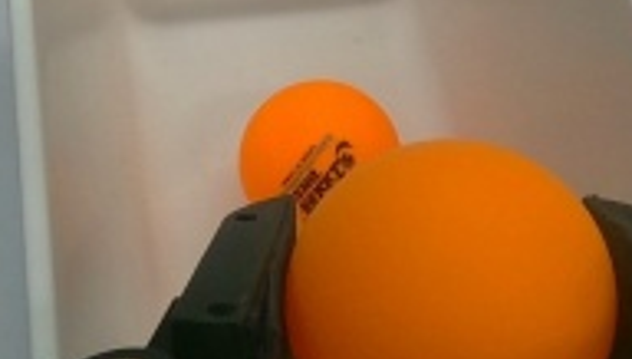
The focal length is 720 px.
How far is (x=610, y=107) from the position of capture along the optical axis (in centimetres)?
12.4

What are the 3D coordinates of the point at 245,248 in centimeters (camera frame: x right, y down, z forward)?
(-0.9, 0.9, 9.1)

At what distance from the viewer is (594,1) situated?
0.125 metres

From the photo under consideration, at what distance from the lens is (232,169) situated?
0.664 ft

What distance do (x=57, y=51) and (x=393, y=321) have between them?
8.1 centimetres

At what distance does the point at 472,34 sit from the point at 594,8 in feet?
0.201

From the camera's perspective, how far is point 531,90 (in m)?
0.154

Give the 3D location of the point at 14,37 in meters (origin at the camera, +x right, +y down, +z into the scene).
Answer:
(-0.042, -0.020, 0.105)

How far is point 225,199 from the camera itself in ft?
0.649

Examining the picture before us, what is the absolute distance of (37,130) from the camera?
3.88 inches

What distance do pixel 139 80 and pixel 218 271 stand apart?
0.139 metres

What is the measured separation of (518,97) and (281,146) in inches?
2.17

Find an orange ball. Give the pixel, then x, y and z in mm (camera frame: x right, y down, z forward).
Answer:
[452, 301], at (14, 13, 74)

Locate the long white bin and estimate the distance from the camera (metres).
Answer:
(37, 261), 0.089 metres

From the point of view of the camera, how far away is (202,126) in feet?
0.685

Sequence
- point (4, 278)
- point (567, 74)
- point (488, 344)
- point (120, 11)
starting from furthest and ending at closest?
point (120, 11), point (4, 278), point (567, 74), point (488, 344)

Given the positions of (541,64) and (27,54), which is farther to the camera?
(541,64)

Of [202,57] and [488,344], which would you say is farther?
[202,57]

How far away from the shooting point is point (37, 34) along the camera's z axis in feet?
0.360
